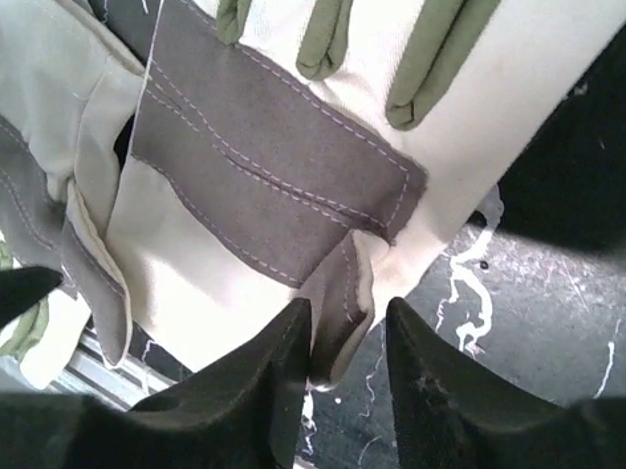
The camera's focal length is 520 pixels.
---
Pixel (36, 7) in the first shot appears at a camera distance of 22 cm.
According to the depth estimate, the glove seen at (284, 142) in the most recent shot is 18 cm from the camera.
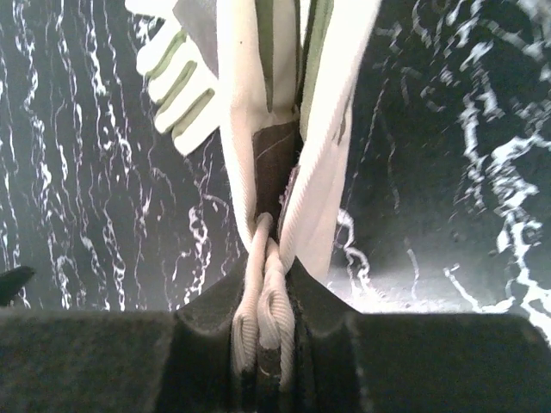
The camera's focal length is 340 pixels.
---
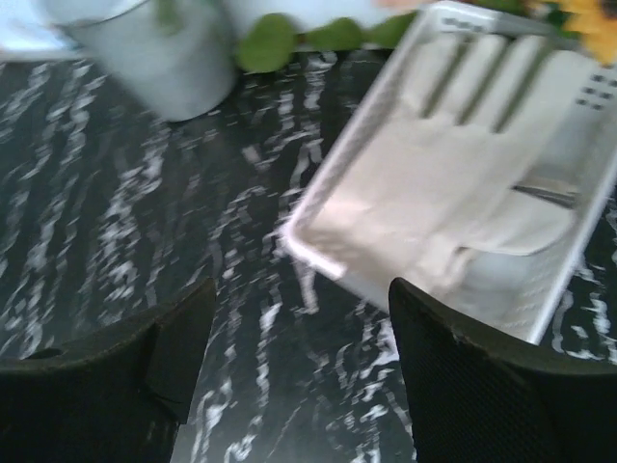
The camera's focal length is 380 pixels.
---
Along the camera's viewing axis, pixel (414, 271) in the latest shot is 32 cm out.
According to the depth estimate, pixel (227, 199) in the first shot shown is 21 cm from the camera.
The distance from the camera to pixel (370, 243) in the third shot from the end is 18 cm.
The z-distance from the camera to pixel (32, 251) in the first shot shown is 31 cm.
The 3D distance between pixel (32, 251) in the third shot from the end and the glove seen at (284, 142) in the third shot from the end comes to 20 cm.
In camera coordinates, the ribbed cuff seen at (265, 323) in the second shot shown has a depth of 8 cm.
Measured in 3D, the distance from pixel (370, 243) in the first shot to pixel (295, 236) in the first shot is 3 cm.
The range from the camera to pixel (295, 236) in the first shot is 19 cm.
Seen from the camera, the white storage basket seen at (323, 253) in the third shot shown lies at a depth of 33 cm.
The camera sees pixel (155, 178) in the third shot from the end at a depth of 23 cm.
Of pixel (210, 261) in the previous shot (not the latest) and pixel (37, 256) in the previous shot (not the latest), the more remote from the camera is pixel (37, 256) in the previous shot (not the latest).
